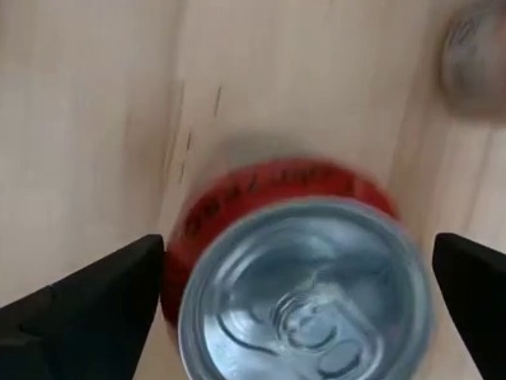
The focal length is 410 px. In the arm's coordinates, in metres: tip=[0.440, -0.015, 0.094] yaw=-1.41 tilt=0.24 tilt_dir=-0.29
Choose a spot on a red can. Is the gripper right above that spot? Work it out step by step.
Red can: at (294, 290)
Going straight down, the gripper lands at: (304, 247)
Error right in the picture ~ -0.007 m
Error up in the picture ~ -0.002 m
Picture right, in the arm's axes = (cos(yaw), sin(yaw)) = (cos(-1.41), sin(-1.41)) = (0.160, -0.987)
Picture up, in the arm's axes = (-sin(yaw), cos(yaw)) = (0.987, 0.160)
Move = error right * picture right + error up * picture up = -0.007 * (0.160, -0.987) + (-0.002) * (0.987, 0.160) = (-0.003, 0.007) m
Target = tip + move = (0.440, -0.015) + (-0.003, 0.007) = (0.437, -0.008) m
Distance to move = sqrt((-0.003)**2 + 0.007**2) = 0.008 m
Lined up (within 0.02 m)? 0.008 < 0.02, so yes
